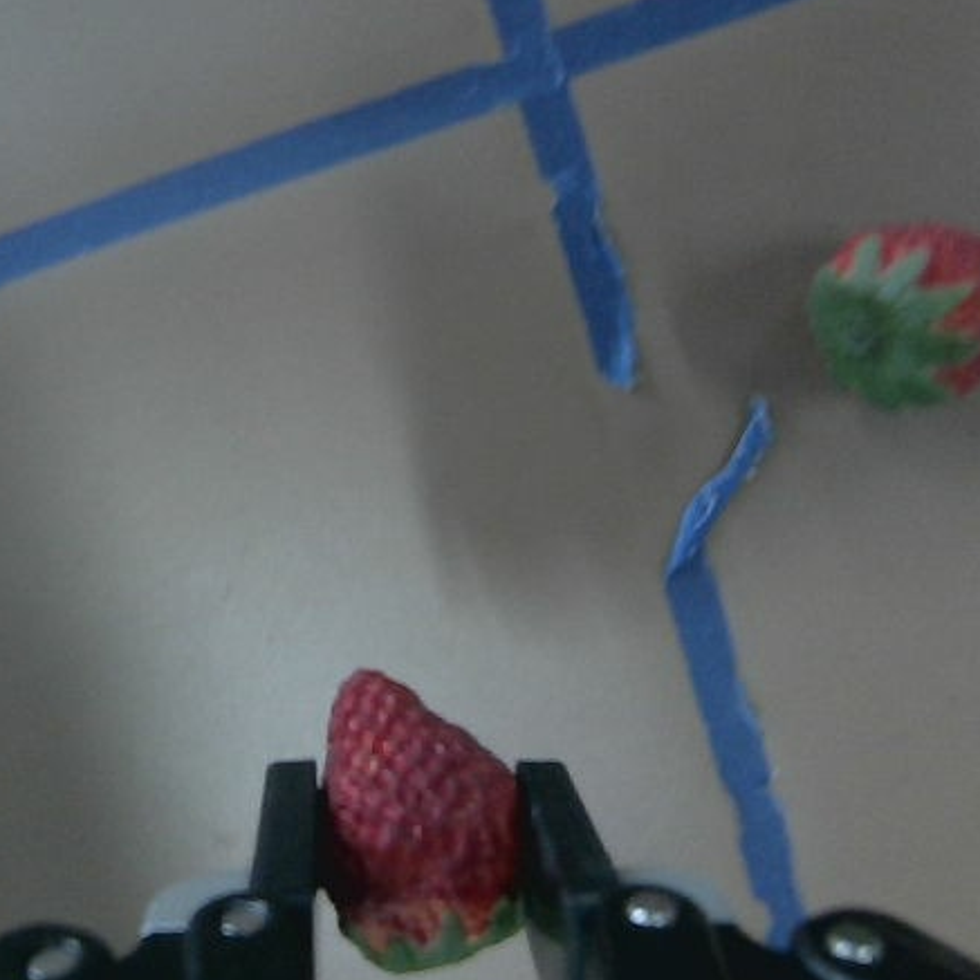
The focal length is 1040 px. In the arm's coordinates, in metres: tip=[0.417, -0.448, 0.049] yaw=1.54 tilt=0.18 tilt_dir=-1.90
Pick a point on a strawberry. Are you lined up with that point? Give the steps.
Strawberry: pixel (418, 810)
Where the gripper would land: (416, 826)
Offset right in the picture ≈ 0.002 m
Offset up in the picture ≈ 0.011 m
Picture right, in the arm's axes = (cos(yaw), sin(yaw)) = (cos(1.54), sin(1.54)) = (0.031, 1.000)
Picture up, in the arm's axes = (-sin(yaw), cos(yaw)) = (-1.000, 0.031)
Move = offset right × picture right + offset up × picture up = 0.002 × (0.031, 1.000) + 0.011 × (-1.000, 0.031) = (-0.011, 0.002) m
Target = tip + move = (0.417, -0.448) + (-0.011, 0.002) = (0.406, -0.446) m
Distance to move = √((-0.011)² + 0.002²) = 0.011 m
Lined up (within 0.02 m)? 0.011 < 0.02, so yes
